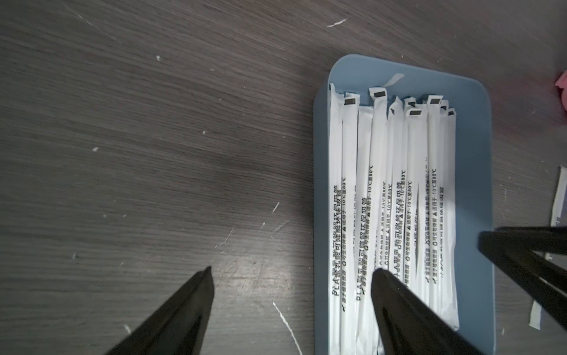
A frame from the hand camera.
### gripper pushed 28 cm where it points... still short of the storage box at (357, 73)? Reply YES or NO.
NO

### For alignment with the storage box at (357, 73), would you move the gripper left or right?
right

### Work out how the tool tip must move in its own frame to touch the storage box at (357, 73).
6.1 cm right; 8.2 cm up; 12.6 cm forward

